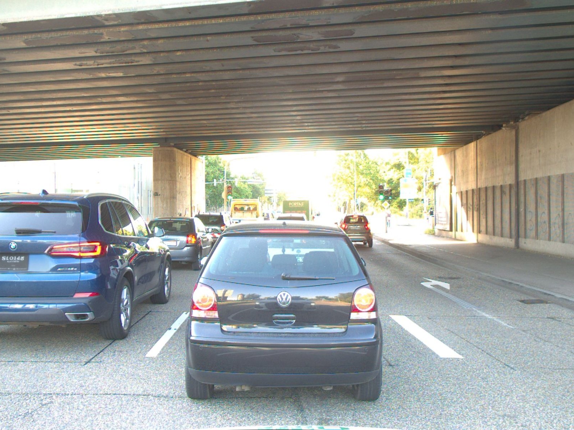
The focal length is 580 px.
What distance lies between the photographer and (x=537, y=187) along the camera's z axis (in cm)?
1996

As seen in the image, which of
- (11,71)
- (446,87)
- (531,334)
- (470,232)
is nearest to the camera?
(531,334)

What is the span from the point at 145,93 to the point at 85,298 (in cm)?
1289

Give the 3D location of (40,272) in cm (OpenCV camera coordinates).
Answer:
(-264, 58, 616)

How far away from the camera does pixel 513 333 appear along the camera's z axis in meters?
7.83

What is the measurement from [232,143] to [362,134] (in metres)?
7.34

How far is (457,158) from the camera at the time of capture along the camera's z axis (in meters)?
31.0

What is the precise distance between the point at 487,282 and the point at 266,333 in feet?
35.1

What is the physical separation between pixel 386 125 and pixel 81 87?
45.4ft

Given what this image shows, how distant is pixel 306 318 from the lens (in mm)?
4334

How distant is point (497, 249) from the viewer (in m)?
21.3

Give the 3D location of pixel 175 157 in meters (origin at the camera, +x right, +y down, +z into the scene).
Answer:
(-5.87, -2.91, 30.36)

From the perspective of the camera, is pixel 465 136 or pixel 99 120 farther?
pixel 465 136

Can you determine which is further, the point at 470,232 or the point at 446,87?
the point at 470,232

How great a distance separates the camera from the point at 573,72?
625 inches

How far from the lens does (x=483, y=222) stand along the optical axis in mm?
26392

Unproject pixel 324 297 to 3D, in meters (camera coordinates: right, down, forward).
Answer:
(0.28, 0.59, 4.35)

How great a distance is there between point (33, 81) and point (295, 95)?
7693 mm

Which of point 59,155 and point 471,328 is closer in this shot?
point 471,328

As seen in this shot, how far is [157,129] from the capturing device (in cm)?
2577

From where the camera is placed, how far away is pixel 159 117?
73.6ft

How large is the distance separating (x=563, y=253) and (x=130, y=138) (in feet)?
64.6

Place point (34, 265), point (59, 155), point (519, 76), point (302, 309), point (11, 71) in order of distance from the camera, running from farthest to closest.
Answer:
1. point (59, 155)
2. point (519, 76)
3. point (11, 71)
4. point (34, 265)
5. point (302, 309)
